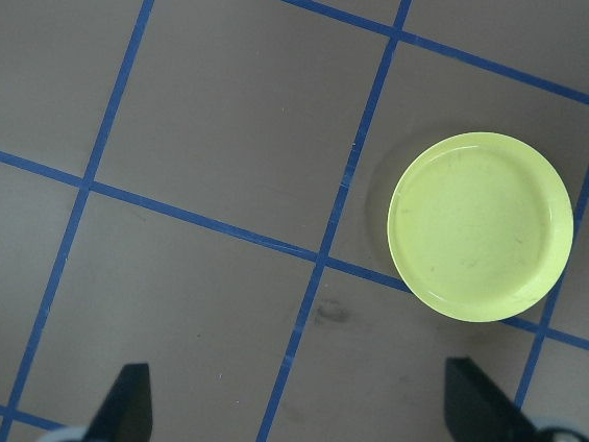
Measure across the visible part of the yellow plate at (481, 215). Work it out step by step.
Physical size: about 18.4 cm
Edges: (480, 132), (480, 320)
Size in the image = 320 - 132 = 188 px
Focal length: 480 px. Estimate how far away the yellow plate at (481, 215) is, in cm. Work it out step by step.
Depth = focal length * physical size / size in the image = 480 * 18.4 / 188 = 47.0 cm
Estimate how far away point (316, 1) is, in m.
0.478
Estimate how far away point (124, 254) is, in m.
0.474
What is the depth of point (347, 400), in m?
0.482
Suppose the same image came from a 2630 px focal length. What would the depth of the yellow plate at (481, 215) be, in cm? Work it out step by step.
Depth = focal length * physical size / size in the image = 2630 * 18.4 / 188 = 257.4 cm
